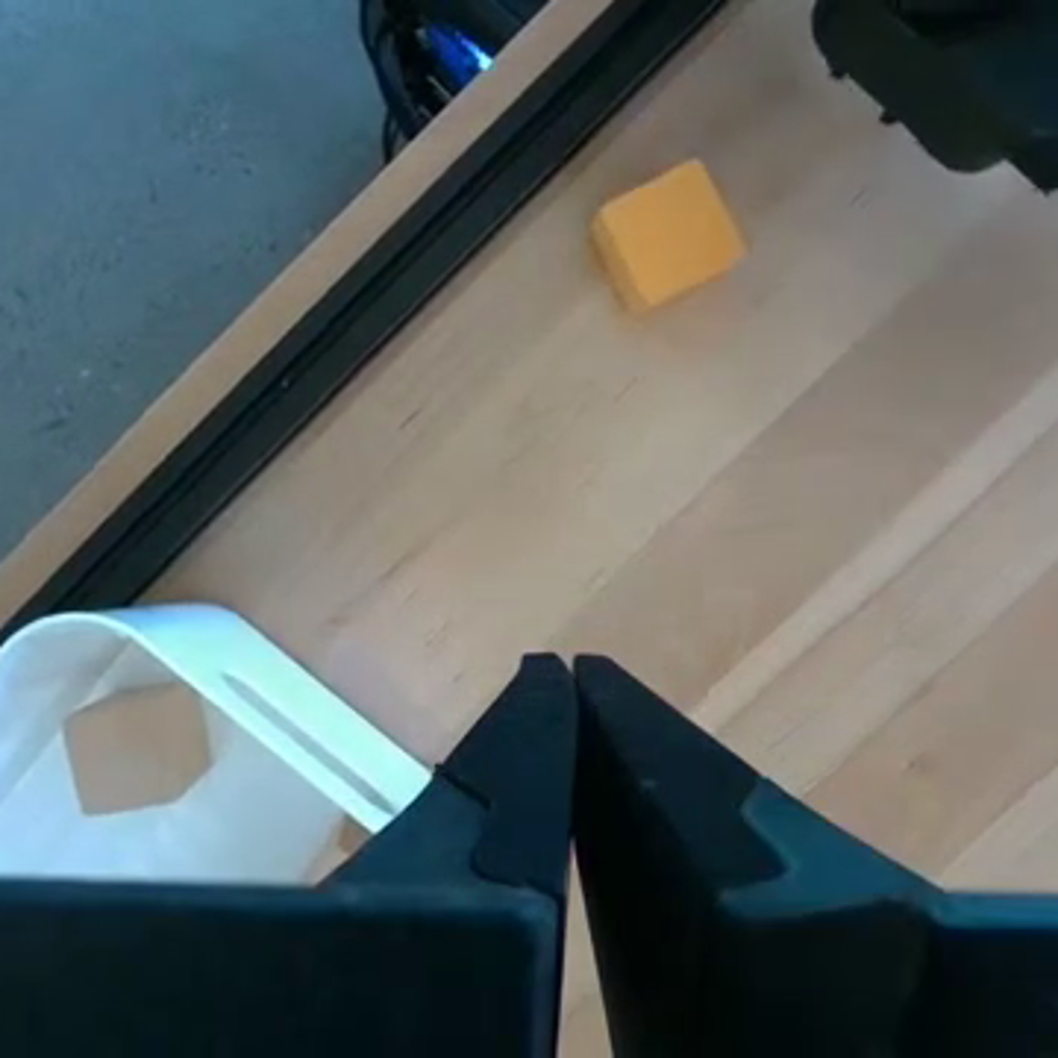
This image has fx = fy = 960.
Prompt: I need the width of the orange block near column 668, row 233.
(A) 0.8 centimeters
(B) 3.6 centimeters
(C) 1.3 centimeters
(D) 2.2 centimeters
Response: (B)

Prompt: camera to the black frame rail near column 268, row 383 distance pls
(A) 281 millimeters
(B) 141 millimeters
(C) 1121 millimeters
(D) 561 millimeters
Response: (A)

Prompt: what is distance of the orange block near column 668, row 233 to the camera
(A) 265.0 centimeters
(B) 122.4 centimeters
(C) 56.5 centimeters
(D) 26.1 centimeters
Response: (D)

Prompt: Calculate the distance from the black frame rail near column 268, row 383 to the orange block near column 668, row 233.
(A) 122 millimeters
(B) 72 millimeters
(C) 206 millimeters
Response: (A)

